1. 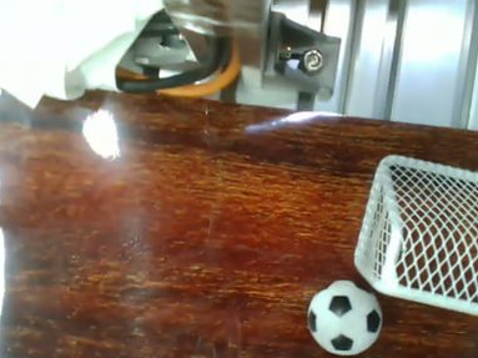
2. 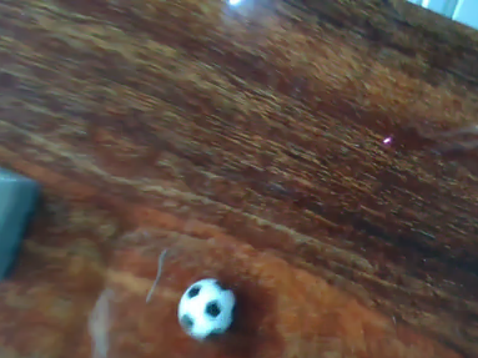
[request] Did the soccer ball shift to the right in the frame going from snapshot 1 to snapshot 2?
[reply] no
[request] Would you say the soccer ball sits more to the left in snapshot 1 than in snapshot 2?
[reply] no
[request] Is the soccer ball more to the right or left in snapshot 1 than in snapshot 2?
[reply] right
